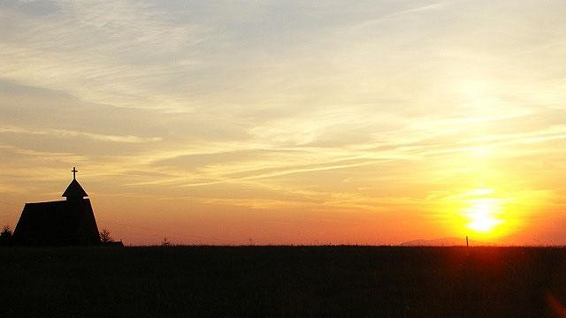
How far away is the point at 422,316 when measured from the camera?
83.1 feet

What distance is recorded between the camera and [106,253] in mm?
40781

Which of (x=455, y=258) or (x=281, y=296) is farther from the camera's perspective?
(x=455, y=258)

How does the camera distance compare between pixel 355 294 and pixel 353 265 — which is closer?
pixel 355 294

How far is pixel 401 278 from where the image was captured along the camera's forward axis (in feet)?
110

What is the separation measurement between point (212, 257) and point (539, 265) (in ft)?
55.4

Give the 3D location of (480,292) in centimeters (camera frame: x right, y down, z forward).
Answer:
(808, 548, 2967)

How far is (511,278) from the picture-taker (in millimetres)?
32719

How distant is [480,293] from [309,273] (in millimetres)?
8291

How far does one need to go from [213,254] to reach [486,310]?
17.6m

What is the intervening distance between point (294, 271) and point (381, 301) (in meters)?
7.12

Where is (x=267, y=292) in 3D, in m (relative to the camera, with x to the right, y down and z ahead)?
(-0.64, 5.52, 29.89)

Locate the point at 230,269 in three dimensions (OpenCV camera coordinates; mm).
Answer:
(-2594, 5471, 35781)

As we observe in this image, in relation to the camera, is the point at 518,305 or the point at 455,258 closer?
the point at 518,305

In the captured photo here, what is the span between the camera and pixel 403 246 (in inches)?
1681

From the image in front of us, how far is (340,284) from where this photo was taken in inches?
1256

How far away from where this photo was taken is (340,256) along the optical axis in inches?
1533

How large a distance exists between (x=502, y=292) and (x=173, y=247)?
19640 millimetres

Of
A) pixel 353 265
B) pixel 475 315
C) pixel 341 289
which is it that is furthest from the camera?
pixel 353 265

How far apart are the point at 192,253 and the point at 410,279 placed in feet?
42.0

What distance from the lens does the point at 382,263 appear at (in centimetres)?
3728

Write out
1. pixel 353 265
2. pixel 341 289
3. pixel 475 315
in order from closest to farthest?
pixel 475 315, pixel 341 289, pixel 353 265

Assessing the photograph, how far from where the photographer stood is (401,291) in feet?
100
